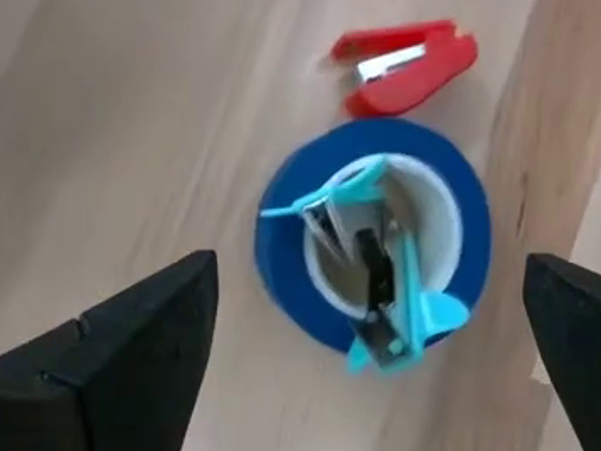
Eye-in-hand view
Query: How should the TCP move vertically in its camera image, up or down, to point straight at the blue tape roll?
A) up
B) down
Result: A
